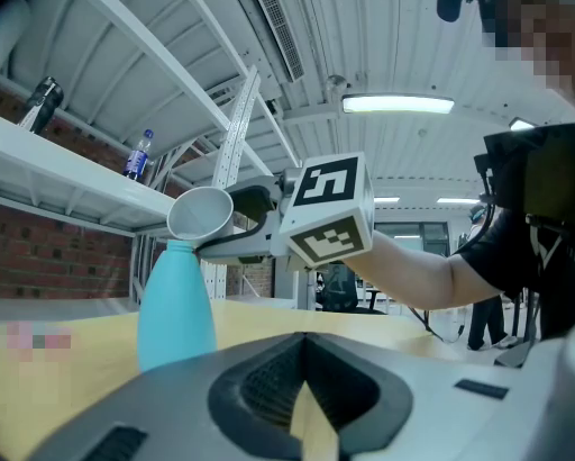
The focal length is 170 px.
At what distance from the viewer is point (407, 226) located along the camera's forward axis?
13.906 ft

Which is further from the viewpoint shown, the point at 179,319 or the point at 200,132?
the point at 200,132

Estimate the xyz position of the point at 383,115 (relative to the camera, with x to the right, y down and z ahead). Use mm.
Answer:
(1208, -1561, 1830)

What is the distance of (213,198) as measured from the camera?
209mm

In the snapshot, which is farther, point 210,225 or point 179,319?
point 210,225

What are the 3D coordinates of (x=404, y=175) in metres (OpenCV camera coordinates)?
(2.417, -1.209, 3.028)

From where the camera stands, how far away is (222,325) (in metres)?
0.300

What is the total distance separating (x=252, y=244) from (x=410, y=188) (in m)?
4.093

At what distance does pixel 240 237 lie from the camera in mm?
186

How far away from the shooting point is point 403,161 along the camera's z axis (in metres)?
2.623

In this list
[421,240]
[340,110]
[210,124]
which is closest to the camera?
[210,124]

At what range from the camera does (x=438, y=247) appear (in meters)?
3.755

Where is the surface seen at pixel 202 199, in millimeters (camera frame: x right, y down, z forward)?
(-108, -40, 209)

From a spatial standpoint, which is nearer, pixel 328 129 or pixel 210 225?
pixel 210 225

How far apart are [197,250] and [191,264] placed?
0.044 metres

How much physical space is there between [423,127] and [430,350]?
2916 millimetres

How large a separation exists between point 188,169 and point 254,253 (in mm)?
1038

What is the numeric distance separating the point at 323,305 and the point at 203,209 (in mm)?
1710

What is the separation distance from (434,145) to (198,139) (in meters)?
3.245

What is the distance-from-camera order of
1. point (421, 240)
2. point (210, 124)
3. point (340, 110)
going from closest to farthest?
point (210, 124)
point (340, 110)
point (421, 240)

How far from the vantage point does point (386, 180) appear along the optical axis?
323.7cm

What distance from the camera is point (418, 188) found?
3.009 m

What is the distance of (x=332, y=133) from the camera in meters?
2.319
